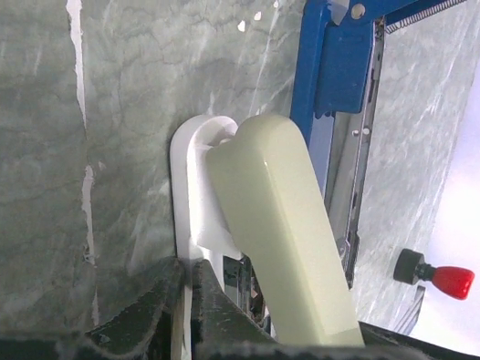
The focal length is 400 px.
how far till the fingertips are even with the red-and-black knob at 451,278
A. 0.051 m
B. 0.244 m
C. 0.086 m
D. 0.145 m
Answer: D.
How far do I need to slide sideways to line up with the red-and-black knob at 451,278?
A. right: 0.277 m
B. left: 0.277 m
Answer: A.
